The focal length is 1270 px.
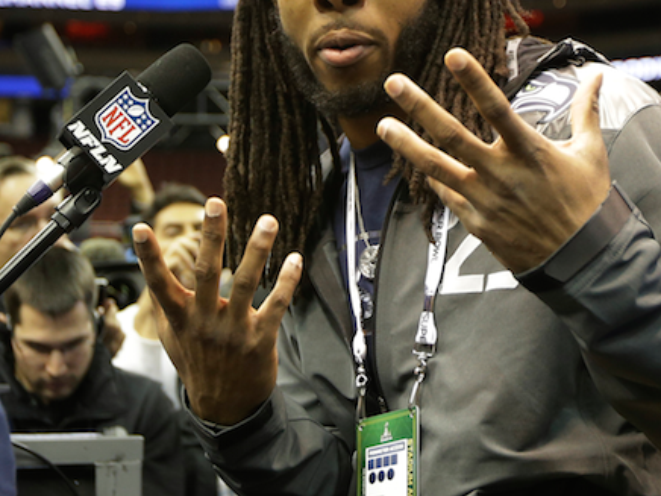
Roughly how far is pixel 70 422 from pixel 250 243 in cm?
207

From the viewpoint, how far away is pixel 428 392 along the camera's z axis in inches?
55.8

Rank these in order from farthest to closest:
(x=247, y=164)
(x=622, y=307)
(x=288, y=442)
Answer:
(x=247, y=164) → (x=288, y=442) → (x=622, y=307)

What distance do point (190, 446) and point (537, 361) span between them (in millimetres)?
2315

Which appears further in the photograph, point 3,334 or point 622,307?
point 3,334

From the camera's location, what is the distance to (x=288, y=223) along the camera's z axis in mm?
1693

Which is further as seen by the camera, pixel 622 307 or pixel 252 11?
pixel 252 11

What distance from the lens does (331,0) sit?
5.08ft

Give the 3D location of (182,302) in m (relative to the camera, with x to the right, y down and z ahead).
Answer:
(-0.16, 0.06, 1.38)

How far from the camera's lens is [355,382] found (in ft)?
5.22

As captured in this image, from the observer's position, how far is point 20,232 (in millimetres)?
3721

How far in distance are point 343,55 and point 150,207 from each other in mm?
3372

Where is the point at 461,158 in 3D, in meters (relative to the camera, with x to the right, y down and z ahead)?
(0.12, -0.08, 1.12)

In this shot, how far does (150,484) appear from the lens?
3.45 metres

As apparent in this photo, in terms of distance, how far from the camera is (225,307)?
1415 mm

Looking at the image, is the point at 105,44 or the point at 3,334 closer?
the point at 3,334

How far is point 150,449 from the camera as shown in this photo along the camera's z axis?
3470 millimetres

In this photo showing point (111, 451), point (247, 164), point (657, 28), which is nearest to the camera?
point (247, 164)

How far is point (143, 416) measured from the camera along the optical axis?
11.4 feet

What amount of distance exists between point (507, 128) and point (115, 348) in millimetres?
3303

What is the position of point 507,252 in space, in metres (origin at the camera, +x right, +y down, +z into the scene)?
(0.16, 0.00, 1.14)

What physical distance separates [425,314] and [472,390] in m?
0.11

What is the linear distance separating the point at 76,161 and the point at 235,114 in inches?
12.5
